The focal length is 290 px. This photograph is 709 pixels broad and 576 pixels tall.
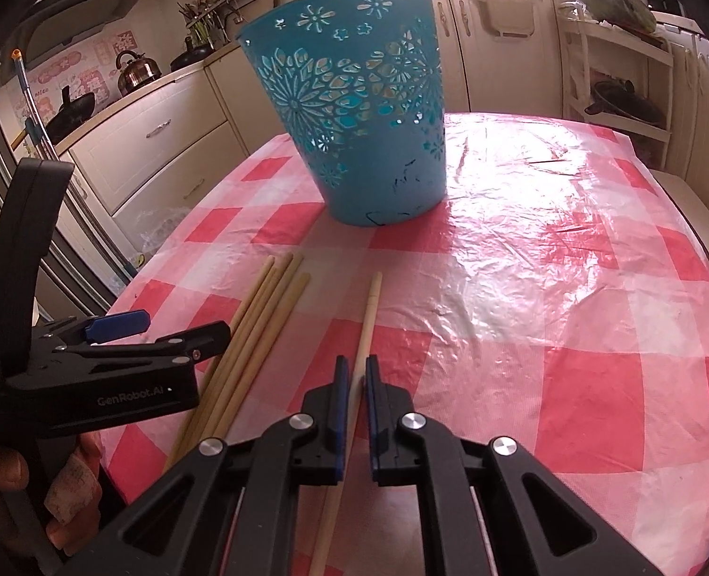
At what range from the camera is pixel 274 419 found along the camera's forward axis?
0.124 m

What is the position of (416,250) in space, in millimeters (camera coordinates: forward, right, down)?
(176, 38, -23)

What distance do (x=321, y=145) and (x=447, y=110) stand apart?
1.026 meters

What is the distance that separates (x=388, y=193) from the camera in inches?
7.08

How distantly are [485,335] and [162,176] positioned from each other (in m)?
1.278

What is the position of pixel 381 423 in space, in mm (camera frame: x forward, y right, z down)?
(77, 8, 39)

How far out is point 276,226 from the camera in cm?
24.1

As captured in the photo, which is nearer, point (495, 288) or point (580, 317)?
point (580, 317)

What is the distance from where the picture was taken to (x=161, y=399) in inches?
3.48

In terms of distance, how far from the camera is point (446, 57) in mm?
743

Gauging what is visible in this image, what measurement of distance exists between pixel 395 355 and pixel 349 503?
70mm

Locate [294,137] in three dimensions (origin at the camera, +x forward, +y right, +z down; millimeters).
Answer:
(171, -40, -100)

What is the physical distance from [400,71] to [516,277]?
0.419ft

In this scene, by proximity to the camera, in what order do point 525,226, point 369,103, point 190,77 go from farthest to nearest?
point 190,77
point 525,226
point 369,103

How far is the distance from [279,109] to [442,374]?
177 millimetres

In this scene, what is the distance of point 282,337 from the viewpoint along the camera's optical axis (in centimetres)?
15.8

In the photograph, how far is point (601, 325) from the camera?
103 mm

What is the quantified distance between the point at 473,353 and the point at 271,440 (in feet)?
0.307

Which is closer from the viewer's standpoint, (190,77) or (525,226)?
(525,226)

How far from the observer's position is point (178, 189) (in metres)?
1.030

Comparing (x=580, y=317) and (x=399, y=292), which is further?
(x=399, y=292)

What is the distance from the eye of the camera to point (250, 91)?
1.058 m

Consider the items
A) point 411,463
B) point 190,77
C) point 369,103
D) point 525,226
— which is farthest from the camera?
point 190,77
